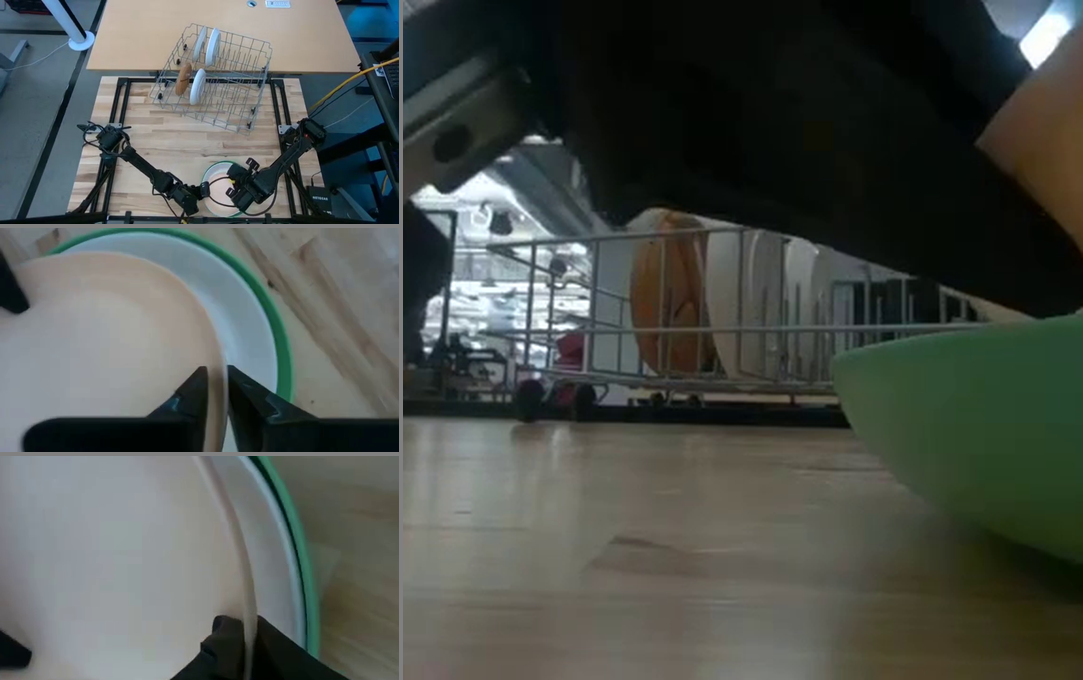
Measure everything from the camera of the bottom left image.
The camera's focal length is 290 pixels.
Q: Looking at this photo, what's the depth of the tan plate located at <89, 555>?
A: 5.4 inches
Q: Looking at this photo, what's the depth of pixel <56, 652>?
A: 6.5 inches
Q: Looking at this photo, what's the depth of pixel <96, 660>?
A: 6.0 inches
